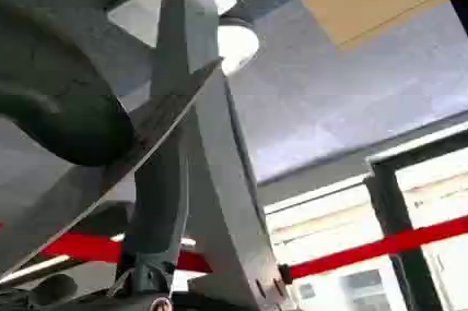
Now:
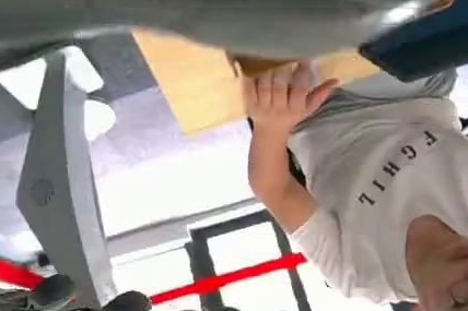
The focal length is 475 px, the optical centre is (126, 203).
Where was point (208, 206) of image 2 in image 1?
[394, 131]
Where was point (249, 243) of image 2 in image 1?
[455, 173]
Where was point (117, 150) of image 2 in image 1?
[268, 80]
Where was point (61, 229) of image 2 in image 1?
[194, 190]
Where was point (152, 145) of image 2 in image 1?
[311, 68]
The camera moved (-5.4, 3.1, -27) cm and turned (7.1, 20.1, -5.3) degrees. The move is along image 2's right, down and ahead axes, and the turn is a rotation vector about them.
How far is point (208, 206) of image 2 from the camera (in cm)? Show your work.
Same point in image 1: (394, 131)
Lens distortion: small
Corrected for the turn = (394, 131) rotated by (-7.1, -20.1, 5.3) degrees = (205, 211)
Disparity in y = 211 − 206 = 5 px, too small to triangulate
Depth by eye ≈ 322.0 cm
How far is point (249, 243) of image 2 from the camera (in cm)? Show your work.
Same point in image 1: (455, 173)
Lens distortion: small
Corrected for the turn = (455, 173) rotated by (-7.1, -20.1, 5.3) degrees = (249, 252)
Disparity in y = 252 − 243 = 9 px, too small to triangulate
Depth by eye ≈ 351.0 cm
